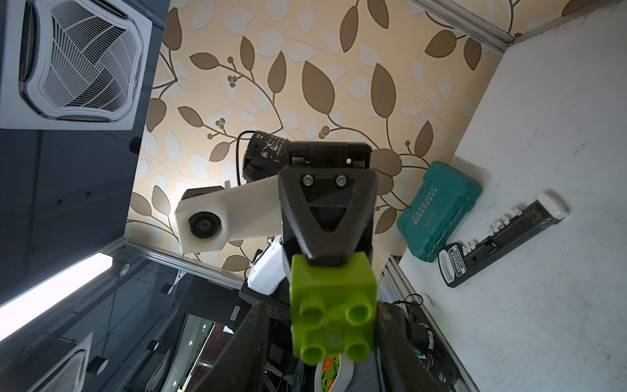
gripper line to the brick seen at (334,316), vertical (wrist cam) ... Up by 1 cm
